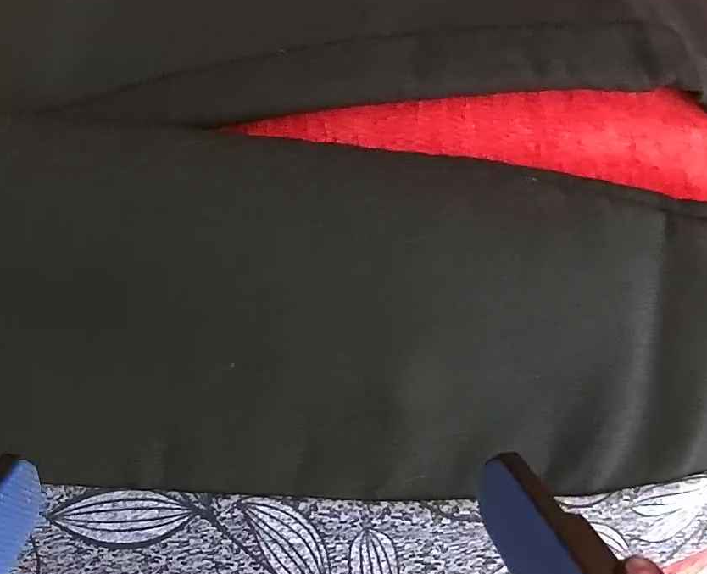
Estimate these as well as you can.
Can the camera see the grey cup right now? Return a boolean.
False

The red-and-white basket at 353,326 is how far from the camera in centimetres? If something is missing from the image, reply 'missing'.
missing

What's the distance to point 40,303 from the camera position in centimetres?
Approximately 14.7 cm.

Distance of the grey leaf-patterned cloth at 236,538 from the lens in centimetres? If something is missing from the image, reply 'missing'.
Approximately 16.8 cm.

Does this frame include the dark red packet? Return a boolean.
False

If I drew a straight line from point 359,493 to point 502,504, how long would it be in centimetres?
Approximately 8.4 cm.

